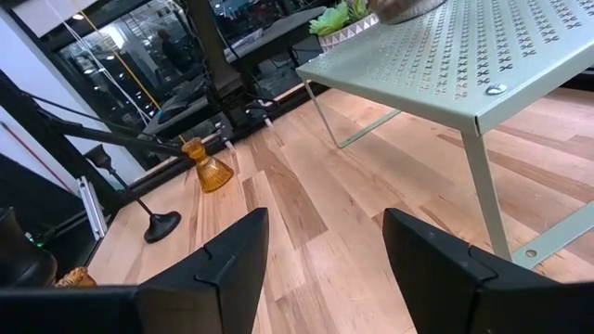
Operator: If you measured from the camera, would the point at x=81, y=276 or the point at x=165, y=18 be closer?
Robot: The point at x=81, y=276.
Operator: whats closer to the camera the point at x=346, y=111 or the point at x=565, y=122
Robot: The point at x=565, y=122.
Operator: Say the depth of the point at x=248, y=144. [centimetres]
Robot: 70.2 cm.
